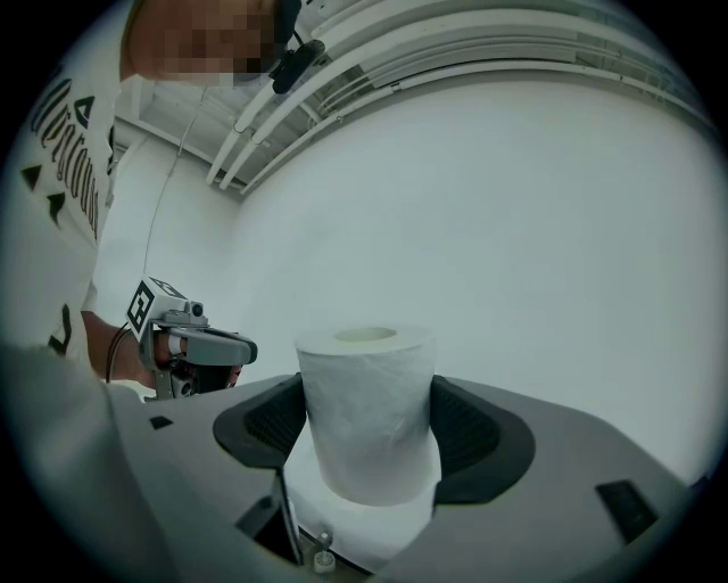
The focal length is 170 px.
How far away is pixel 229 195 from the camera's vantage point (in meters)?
1.57

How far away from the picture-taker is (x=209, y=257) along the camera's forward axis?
4.669 feet

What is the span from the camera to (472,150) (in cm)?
43.4

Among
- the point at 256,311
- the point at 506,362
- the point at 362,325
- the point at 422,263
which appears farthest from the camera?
the point at 256,311

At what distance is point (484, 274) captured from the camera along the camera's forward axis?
365mm

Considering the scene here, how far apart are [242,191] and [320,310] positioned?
6.347 feet

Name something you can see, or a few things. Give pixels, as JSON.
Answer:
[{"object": "roll", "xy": [366, 425]}]

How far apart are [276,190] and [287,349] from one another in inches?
45.82

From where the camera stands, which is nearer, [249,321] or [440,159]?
[440,159]

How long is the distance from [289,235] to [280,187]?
1.989ft

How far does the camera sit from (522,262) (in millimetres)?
320

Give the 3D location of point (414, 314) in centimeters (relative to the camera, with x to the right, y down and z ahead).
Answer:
(12.8, 6.6, 43.3)

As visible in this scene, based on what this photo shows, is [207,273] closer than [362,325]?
No

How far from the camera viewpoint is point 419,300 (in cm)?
43.6

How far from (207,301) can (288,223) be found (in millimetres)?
1360

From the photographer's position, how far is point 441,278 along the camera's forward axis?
0.42m

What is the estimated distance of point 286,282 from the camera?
76.1 cm

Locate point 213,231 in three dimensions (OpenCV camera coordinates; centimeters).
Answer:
(-164.3, -62.5, 144.8)
